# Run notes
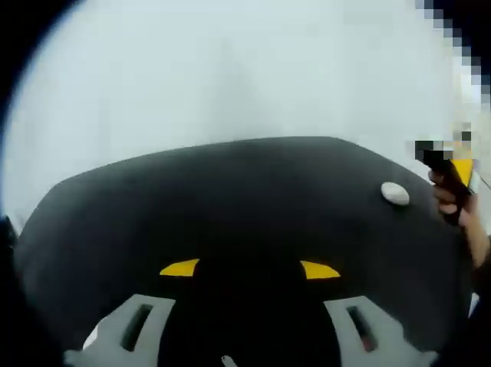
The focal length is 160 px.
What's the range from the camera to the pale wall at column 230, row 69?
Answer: 0.363 m
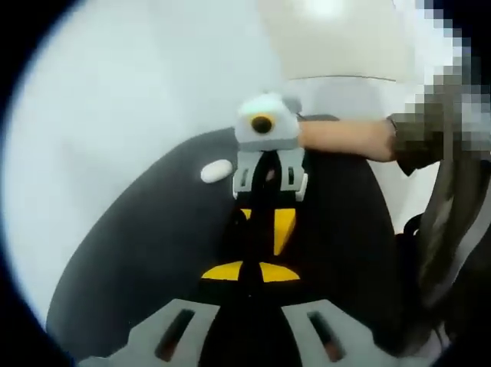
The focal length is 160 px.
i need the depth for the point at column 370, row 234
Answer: 0.133 m
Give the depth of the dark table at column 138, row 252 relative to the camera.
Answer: 0.199 m
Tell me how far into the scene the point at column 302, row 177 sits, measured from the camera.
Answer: 0.176 m
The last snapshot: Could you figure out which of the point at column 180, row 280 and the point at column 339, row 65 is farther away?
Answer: The point at column 339, row 65
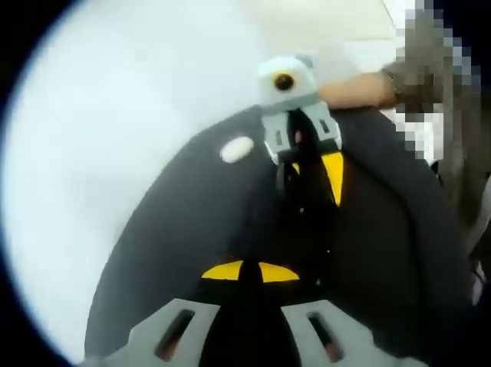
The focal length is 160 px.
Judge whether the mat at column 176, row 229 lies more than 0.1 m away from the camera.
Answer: Yes
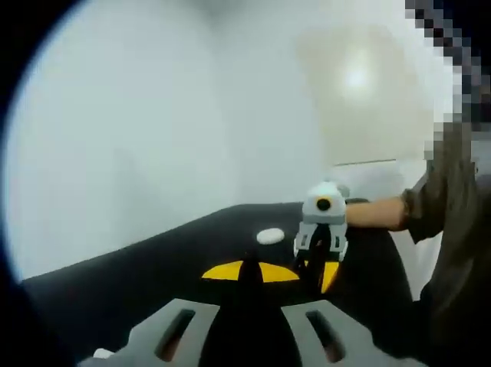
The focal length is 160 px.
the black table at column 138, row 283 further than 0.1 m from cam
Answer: Yes
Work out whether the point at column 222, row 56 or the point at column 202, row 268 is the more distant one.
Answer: The point at column 222, row 56
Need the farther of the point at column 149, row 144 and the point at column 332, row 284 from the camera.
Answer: The point at column 149, row 144
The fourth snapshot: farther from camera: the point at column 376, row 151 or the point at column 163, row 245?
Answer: The point at column 376, row 151
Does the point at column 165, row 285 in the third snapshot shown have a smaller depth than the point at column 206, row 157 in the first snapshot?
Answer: Yes
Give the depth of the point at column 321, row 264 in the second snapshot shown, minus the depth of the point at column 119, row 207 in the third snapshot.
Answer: -0.277 m
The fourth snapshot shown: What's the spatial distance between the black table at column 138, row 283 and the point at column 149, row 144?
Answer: 0.491 m
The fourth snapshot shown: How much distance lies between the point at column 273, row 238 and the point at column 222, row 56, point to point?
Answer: 1.053 m
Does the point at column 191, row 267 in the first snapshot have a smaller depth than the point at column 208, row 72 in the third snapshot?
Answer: Yes
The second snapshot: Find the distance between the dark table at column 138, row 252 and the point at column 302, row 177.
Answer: 0.263 m
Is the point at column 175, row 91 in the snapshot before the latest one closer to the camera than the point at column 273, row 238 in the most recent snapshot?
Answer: No
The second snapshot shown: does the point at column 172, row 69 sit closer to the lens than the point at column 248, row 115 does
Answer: No
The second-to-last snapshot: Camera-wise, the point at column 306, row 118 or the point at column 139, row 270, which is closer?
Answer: The point at column 306, row 118
